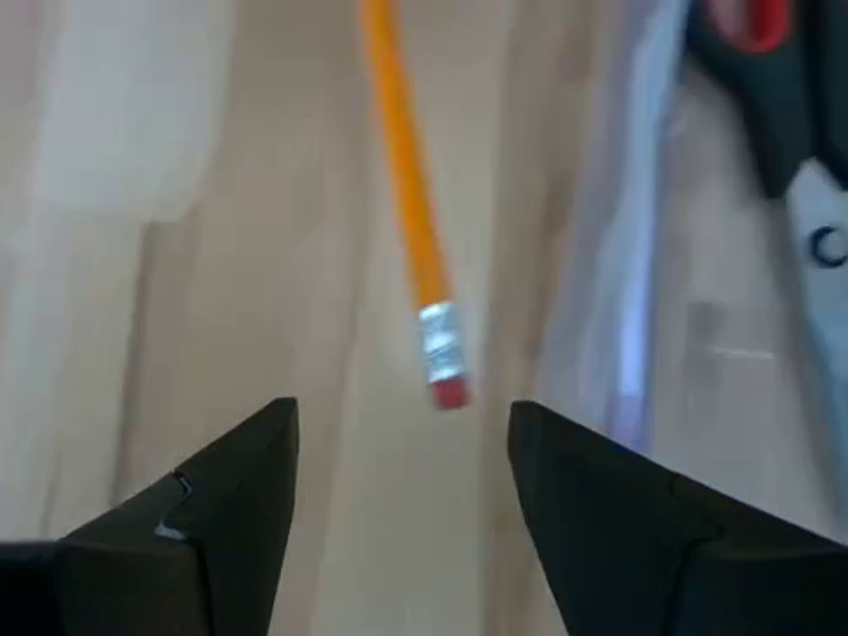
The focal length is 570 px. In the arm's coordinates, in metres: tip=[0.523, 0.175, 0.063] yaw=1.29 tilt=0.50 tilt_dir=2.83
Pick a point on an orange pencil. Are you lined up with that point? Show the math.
Orange pencil: at (444, 361)
Where the gripper would land: (390, 419)
Offset right in the picture ≈ 0.014 m
Offset up in the picture ≈ 0.014 m
Picture right, in the arm's axes = (cos(yaw), sin(yaw)) = (cos(1.29), sin(1.29)) = (0.277, 0.961)
Picture up, in the arm's axes = (-sin(yaw), cos(yaw)) = (-0.961, 0.277)
Move = offset right · picture right + offset up · picture up = 0.014 · (0.277, 0.961) + 0.014 · (-0.961, 0.277) = (-0.010, 0.017) m
New position = tip + move = (0.523, 0.175) + (-0.010, 0.017) = (0.513, 0.192) m
Length of the move = √((-0.010)² + 0.017²) = 0.01972 m
Lined up (within 0.02 m)? 0.01972 < 0.02, so yes
